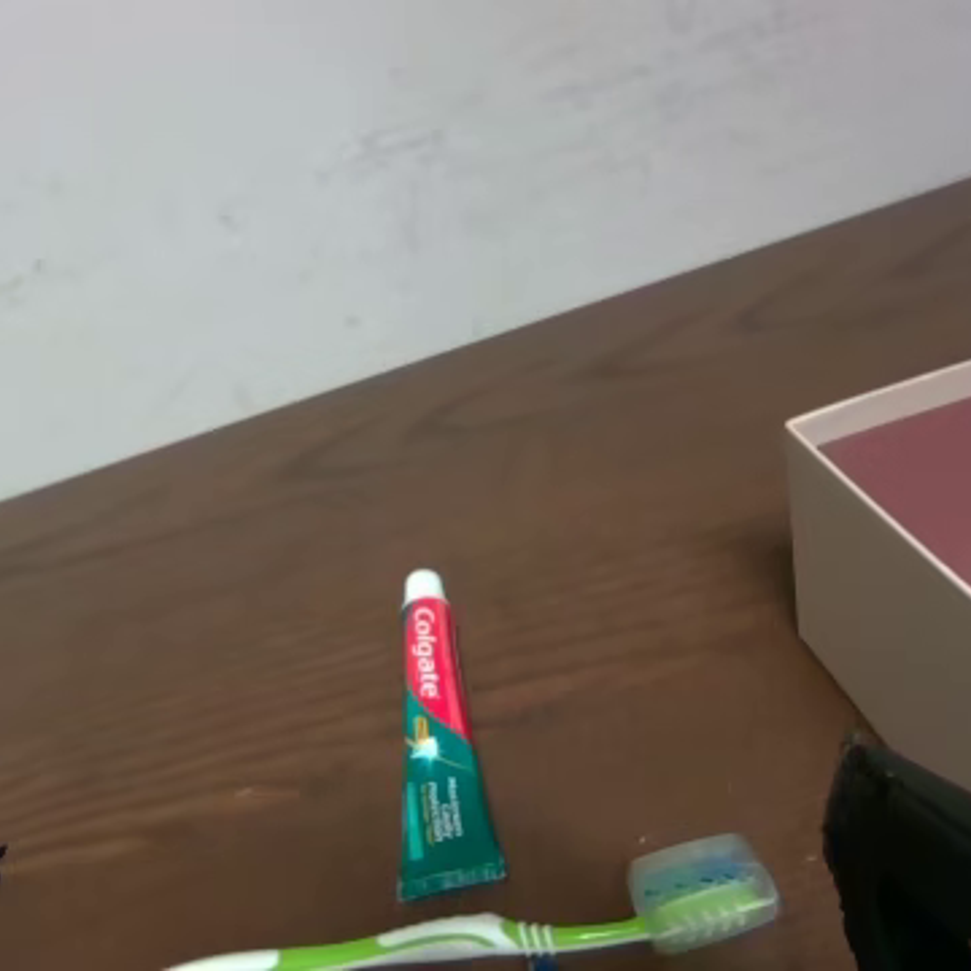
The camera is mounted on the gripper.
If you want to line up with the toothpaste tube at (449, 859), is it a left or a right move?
I'd say right.

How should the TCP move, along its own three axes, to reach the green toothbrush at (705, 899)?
It's 8.5 centimetres right, 13.2 centimetres down and 9.2 centimetres forward in the gripper's frame.

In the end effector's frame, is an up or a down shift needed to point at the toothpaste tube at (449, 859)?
In the gripper's own frame, pointing straight at the toothpaste tube at (449, 859) requires the gripper to move down.

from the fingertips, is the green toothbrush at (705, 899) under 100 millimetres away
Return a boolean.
false

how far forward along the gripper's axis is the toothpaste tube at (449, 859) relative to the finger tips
12.5 centimetres in the pointing direction.

